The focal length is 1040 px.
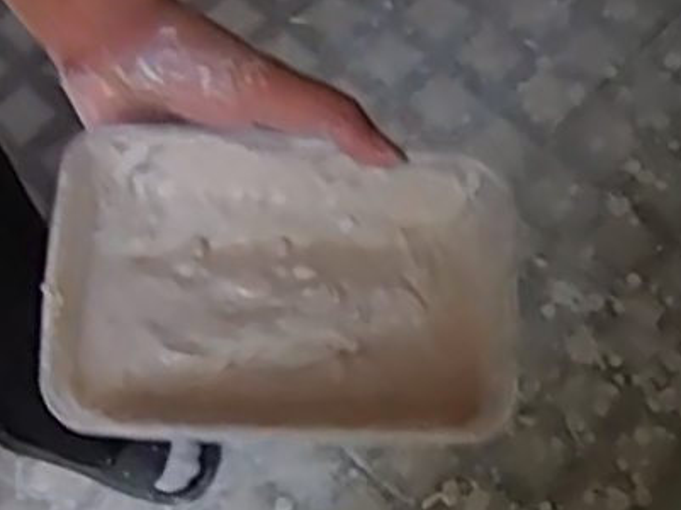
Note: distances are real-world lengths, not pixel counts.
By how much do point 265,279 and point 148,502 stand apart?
35.01 inches

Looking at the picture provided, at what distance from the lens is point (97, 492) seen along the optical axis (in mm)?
1235

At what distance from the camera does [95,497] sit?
1.232 meters

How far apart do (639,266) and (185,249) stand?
107.1 cm

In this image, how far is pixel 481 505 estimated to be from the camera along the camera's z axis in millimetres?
1240

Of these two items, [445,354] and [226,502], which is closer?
[445,354]

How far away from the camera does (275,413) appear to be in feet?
1.238

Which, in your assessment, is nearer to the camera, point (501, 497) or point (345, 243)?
point (345, 243)

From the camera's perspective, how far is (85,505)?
1.227 metres

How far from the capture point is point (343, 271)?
41.7cm

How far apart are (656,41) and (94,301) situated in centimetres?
126.6

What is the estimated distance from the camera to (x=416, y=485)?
1.252 meters

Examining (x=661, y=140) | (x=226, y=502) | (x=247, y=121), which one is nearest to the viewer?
(x=247, y=121)

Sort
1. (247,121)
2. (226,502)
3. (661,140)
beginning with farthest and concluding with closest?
(661,140) → (226,502) → (247,121)

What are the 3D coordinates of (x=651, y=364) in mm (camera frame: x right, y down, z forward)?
(397, 142, 1331)

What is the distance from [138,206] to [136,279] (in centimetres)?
3.1

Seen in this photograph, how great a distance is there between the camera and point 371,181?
42.0cm

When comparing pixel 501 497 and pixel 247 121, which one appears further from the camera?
pixel 501 497

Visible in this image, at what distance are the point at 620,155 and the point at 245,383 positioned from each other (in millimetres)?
1145

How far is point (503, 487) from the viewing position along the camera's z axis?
1245 millimetres

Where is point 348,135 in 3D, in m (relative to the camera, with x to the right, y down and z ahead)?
(0.003, -0.043, 0.389)

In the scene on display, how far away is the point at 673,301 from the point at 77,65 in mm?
1104

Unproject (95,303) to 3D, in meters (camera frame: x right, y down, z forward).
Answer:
(-0.092, 0.019, 0.391)
